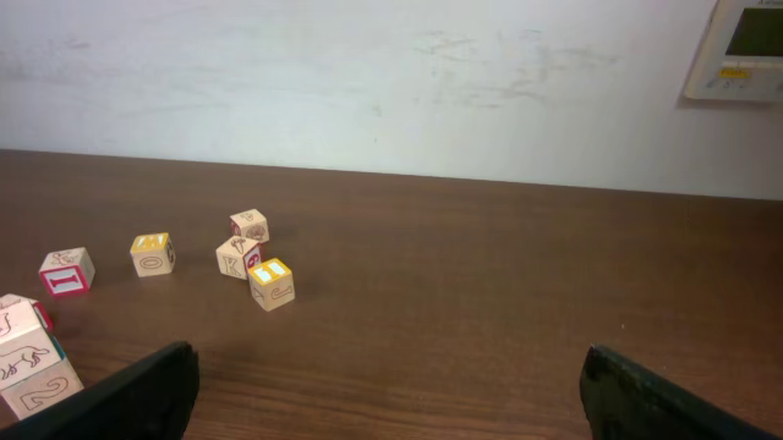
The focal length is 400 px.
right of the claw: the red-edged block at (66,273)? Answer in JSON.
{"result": false}
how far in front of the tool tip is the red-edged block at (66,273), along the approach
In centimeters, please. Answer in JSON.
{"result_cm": 23.4}
